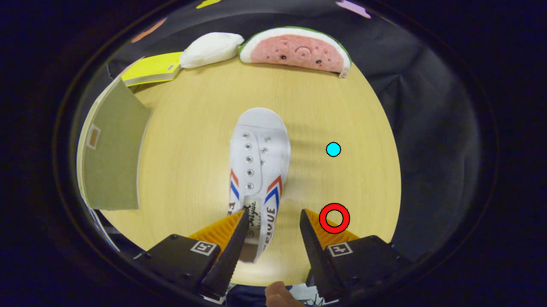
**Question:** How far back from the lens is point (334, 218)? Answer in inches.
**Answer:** 7.1 in

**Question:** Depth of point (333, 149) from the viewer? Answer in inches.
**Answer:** 8.8 in

